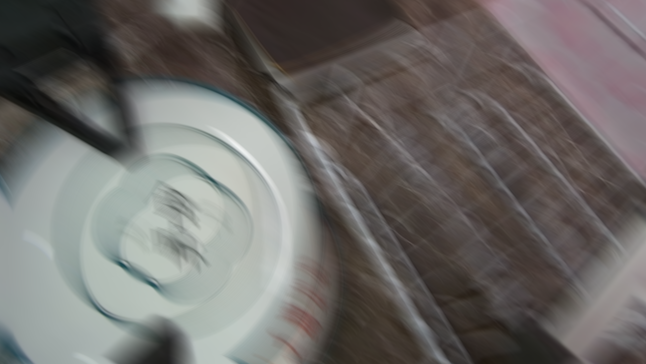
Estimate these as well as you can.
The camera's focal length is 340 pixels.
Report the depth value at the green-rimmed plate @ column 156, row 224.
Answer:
roughly 24.4 cm
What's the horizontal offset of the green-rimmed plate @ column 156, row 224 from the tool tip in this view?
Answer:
left by 13.3 cm
